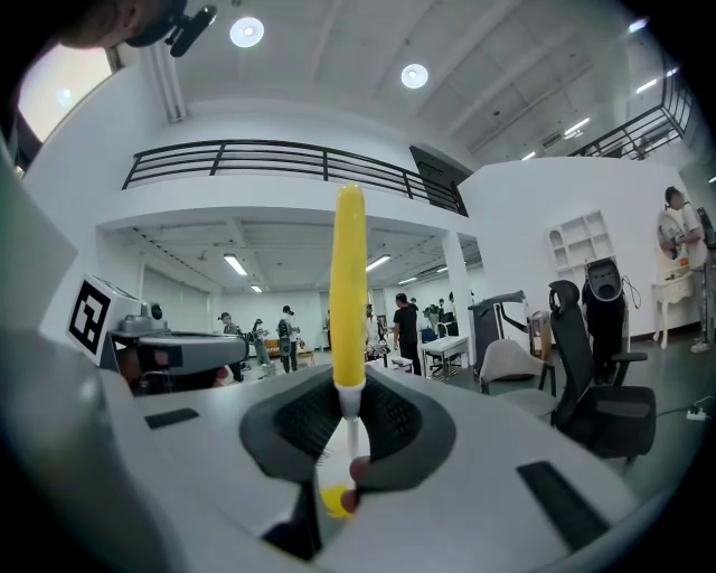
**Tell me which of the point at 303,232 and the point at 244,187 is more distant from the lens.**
Given the point at 303,232 and the point at 244,187, the farther one from the lens is the point at 303,232.

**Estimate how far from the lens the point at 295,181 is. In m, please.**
The point at 295,181 is at a depth of 1.77 meters.

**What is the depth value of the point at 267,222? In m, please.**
Seen from the camera, the point at 267,222 lies at a depth of 2.23 meters.

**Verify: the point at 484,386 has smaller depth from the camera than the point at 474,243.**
Yes.

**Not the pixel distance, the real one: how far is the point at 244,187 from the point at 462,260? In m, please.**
From the point at 244,187 to the point at 462,260 it is 3.42 meters.

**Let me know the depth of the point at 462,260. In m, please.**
Measured from the camera, the point at 462,260 is 2.71 meters away.

